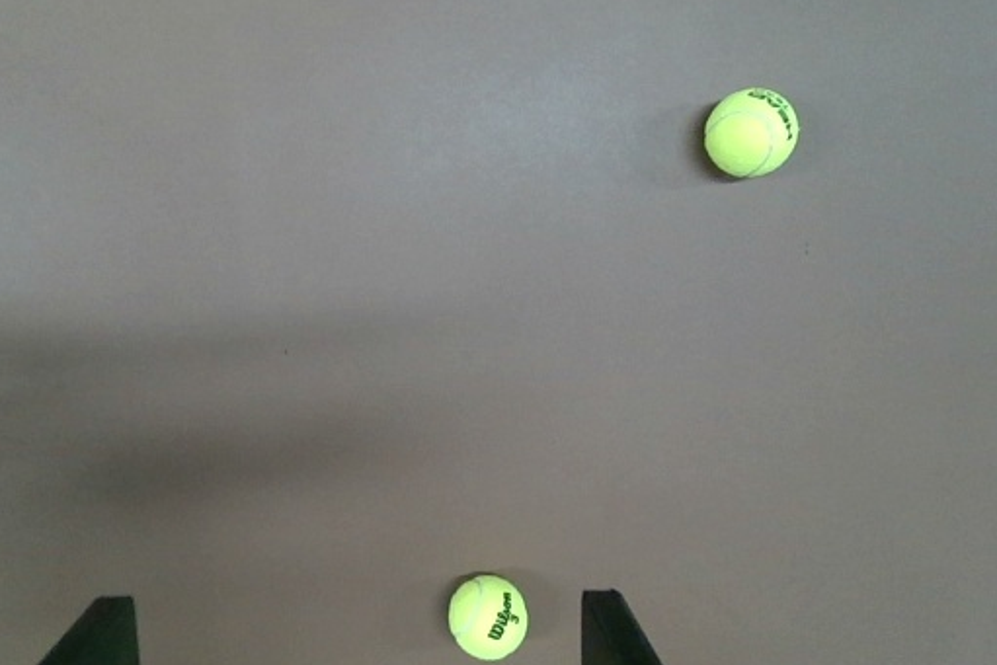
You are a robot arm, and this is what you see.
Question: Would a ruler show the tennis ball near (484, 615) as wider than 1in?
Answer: Yes

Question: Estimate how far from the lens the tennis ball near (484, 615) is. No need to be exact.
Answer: Around 63cm

